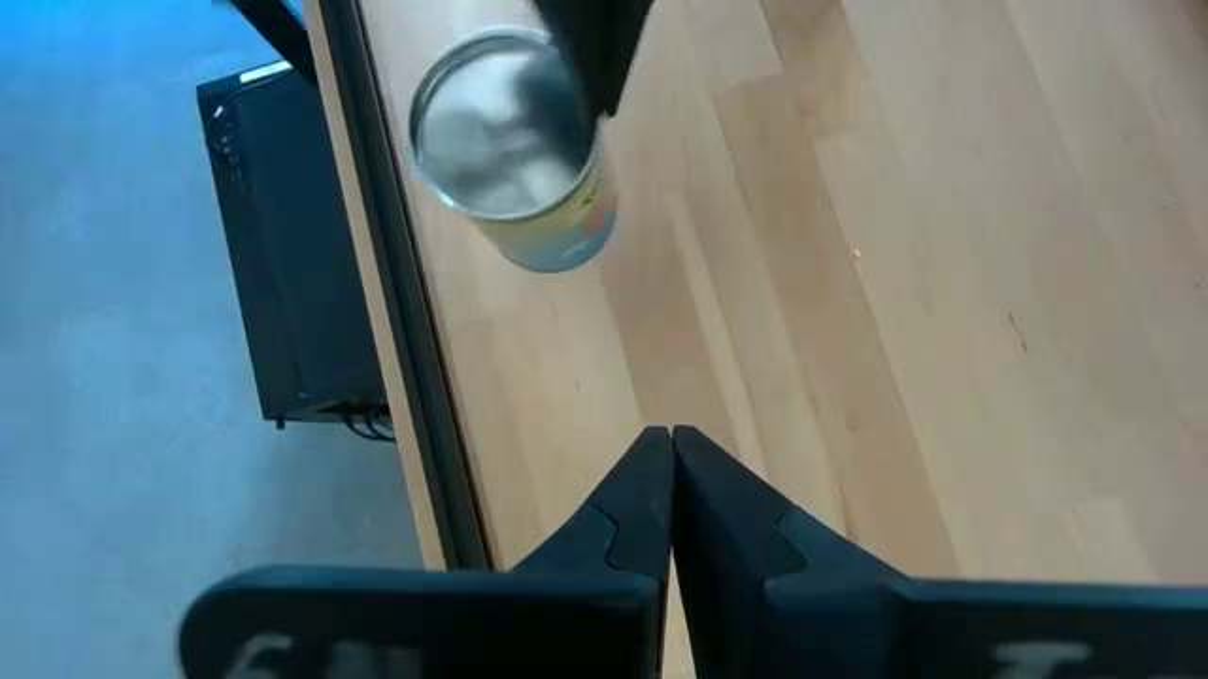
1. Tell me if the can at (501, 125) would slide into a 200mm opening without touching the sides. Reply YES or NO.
YES
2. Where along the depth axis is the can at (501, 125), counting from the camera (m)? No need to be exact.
Roughly 0.22m.
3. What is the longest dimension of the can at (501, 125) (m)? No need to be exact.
close to 0.11m
